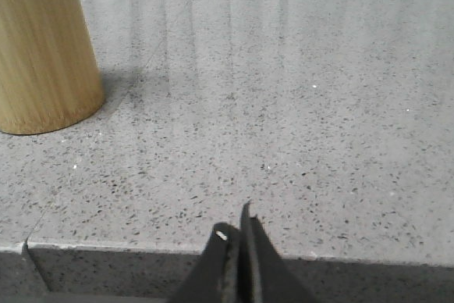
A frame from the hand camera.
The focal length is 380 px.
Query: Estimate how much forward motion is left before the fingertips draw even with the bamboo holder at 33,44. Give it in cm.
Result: 14.1 centimeters
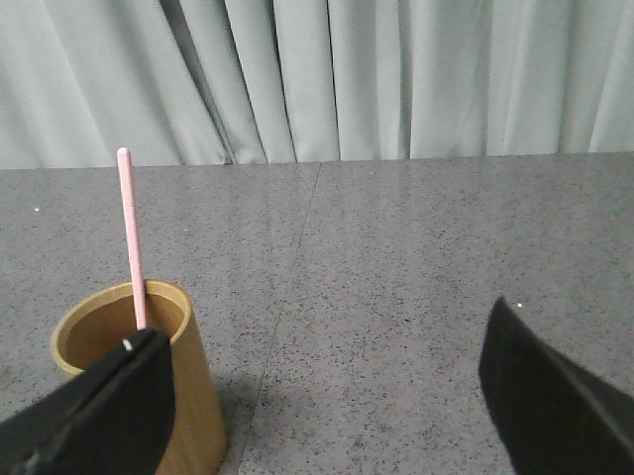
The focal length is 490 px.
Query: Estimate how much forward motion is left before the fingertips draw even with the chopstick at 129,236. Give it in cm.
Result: 19.6 centimeters
